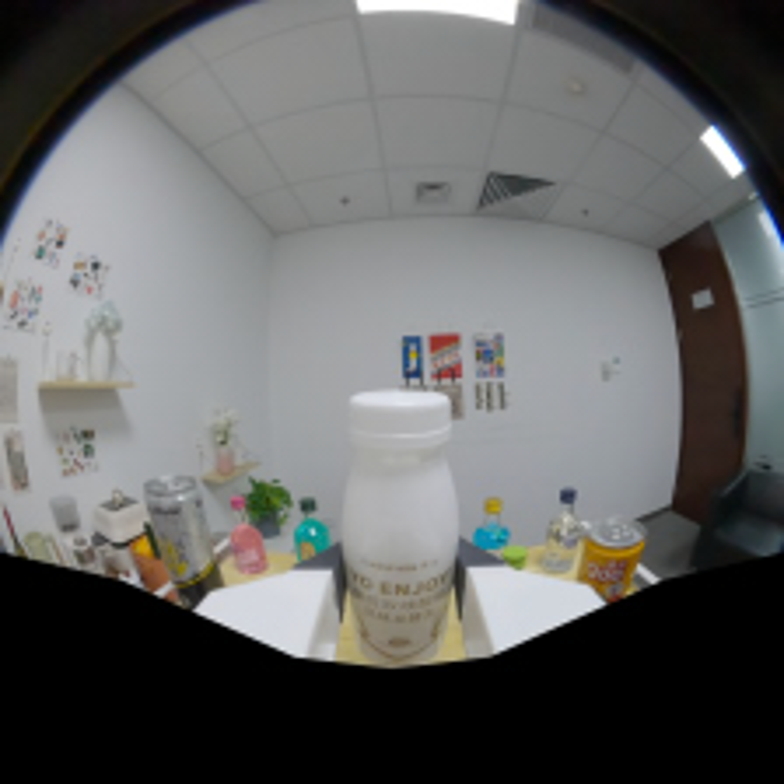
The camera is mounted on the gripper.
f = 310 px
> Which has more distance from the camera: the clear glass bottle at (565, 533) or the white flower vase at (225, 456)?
the white flower vase
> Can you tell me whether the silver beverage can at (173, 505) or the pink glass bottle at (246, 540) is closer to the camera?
the silver beverage can
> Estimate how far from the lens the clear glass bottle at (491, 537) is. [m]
0.272 m
